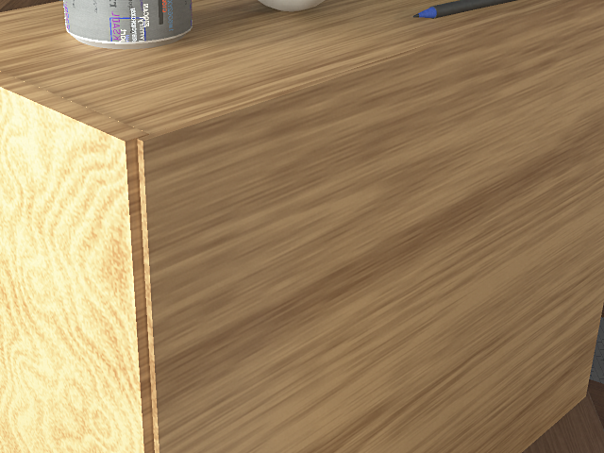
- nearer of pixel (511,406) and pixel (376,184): pixel (376,184)
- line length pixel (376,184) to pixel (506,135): 12.8 cm
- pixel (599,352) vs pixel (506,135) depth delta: 145.1 cm
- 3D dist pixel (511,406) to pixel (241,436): 31.4 cm
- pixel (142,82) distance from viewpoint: 45.0 cm
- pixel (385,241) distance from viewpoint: 54.1 cm
